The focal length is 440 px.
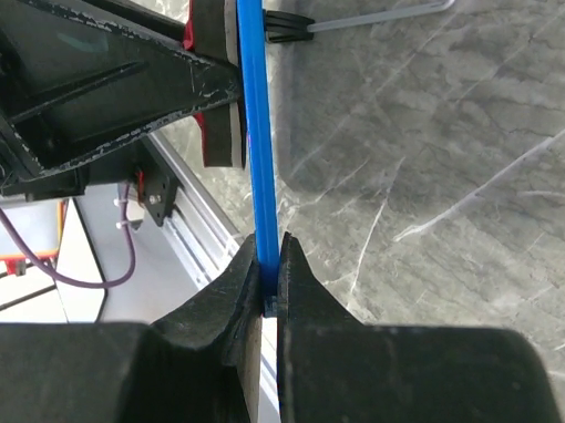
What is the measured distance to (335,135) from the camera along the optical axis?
0.911ft

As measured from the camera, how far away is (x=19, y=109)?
0.146 meters

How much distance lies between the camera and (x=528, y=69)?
0.183 meters

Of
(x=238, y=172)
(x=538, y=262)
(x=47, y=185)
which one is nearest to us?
(x=538, y=262)

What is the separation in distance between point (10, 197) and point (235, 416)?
0.448m

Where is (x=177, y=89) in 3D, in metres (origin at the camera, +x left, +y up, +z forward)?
(0.038, 0.045, 0.157)

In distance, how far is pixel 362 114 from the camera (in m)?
0.258

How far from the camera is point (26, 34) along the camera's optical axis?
0.139 meters

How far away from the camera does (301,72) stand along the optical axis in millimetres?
293

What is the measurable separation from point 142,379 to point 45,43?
0.468ft

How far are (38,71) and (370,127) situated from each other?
173 mm

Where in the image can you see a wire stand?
(392, 17)

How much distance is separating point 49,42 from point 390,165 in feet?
0.582

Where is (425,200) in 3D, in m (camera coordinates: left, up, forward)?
(-0.077, 0.006, 0.234)

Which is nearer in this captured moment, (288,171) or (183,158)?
(288,171)

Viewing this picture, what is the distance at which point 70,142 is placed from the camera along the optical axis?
164 millimetres

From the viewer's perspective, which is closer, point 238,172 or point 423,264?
point 423,264

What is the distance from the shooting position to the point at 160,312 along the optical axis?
1.789ft
